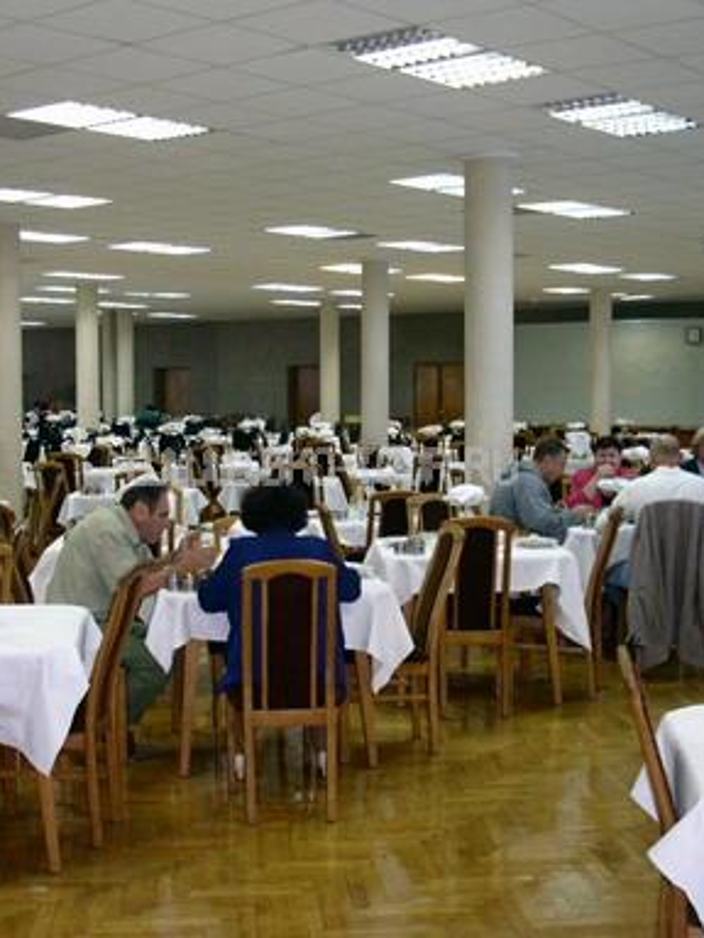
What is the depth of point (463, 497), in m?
7.70
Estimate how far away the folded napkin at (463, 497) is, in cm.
776.1
